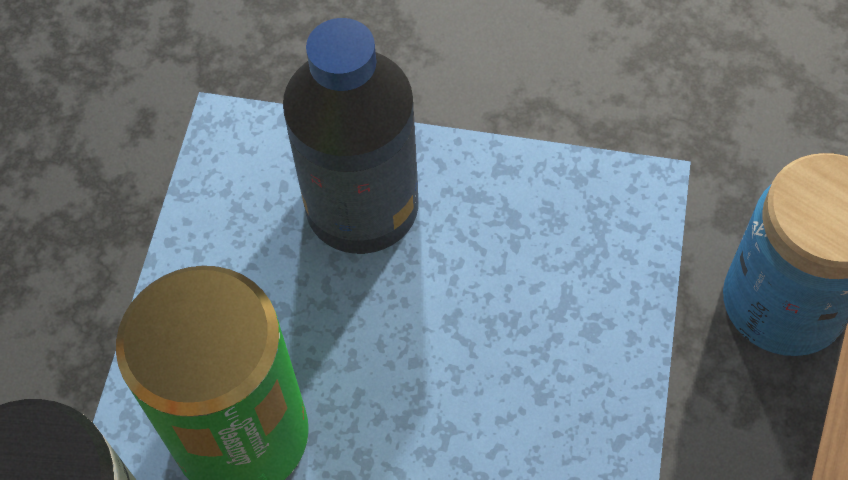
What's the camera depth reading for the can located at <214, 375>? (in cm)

~49.3 centimeters

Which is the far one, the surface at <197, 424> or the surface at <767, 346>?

the surface at <767, 346>

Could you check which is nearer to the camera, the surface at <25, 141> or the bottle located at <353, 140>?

the bottle located at <353, 140>

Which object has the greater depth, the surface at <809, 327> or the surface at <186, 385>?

the surface at <809, 327>

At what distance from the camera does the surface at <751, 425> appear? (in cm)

~60.6 centimeters

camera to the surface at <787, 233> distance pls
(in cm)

~54.2 centimeters

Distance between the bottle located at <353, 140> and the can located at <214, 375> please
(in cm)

~13.2 centimeters

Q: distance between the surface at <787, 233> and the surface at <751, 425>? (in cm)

~11.2 centimeters

